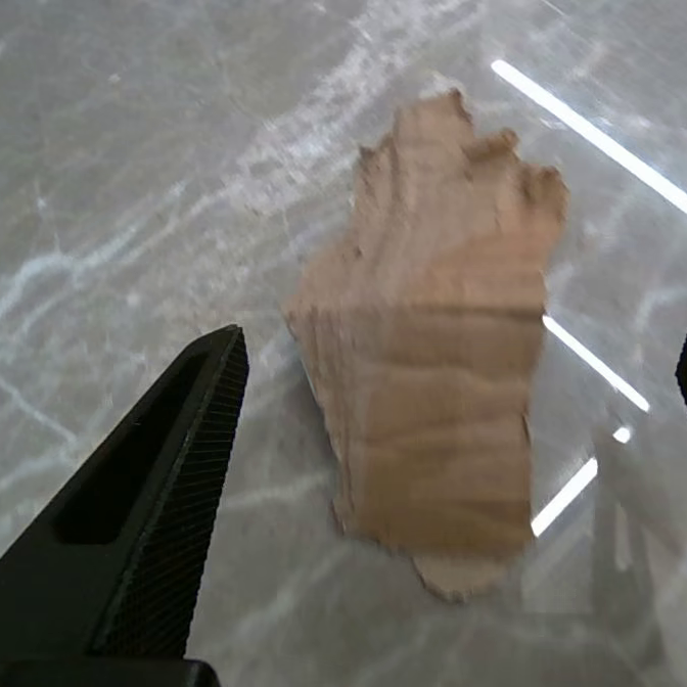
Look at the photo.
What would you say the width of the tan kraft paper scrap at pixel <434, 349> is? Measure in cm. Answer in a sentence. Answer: Width-wise, the tan kraft paper scrap at pixel <434, 349> comes in at 5.2 cm.
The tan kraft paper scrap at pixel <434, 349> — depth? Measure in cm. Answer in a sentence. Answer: Along the camera's viewing axis, the tan kraft paper scrap at pixel <434, 349> is 13.6 cm out.
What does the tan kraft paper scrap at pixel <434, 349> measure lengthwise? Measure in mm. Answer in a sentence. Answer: The object referred to as the tan kraft paper scrap at pixel <434, 349> is roughly 114 mm long.
